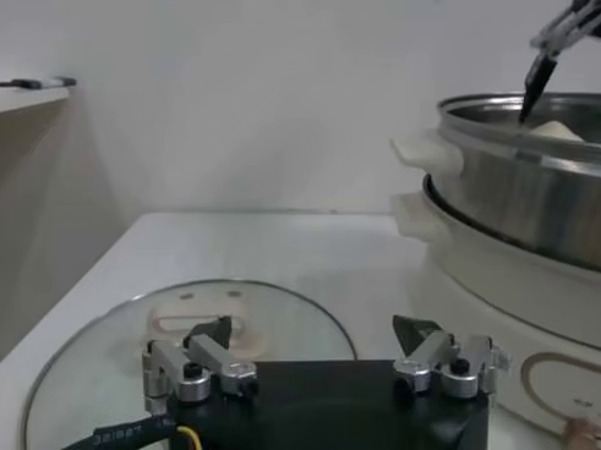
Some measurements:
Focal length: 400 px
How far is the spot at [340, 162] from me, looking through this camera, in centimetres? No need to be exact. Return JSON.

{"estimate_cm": 65}

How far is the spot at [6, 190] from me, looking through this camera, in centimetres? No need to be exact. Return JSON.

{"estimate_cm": 67}

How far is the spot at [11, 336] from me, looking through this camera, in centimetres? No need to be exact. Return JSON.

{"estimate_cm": 79}

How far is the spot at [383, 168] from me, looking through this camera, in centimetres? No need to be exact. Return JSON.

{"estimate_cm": 65}

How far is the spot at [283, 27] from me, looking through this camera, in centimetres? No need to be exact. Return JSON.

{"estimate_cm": 58}

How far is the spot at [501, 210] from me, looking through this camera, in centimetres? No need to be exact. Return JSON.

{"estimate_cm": 27}

